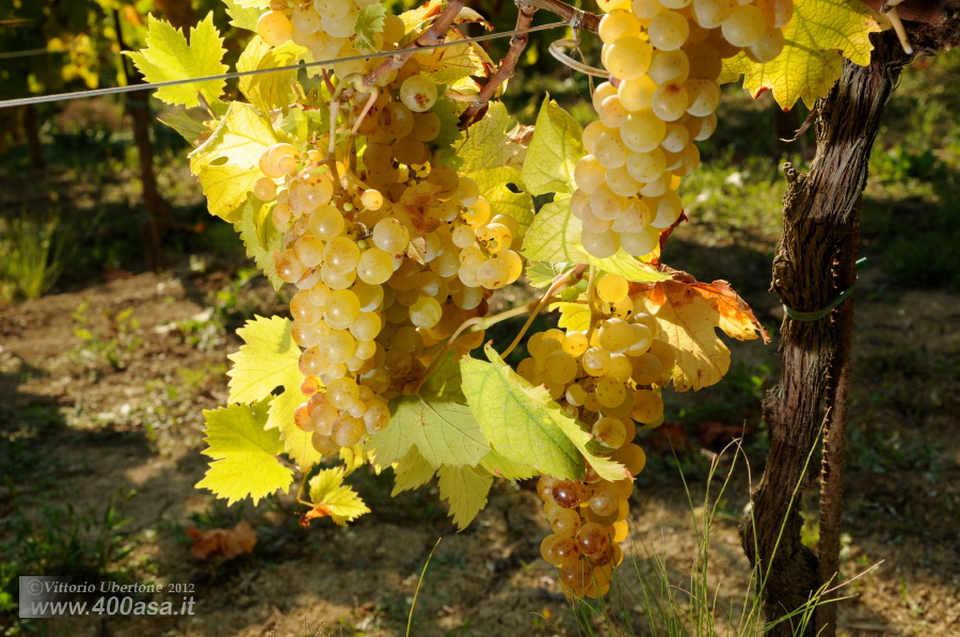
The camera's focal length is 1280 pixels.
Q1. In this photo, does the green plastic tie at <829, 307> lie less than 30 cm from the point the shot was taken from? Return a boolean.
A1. false

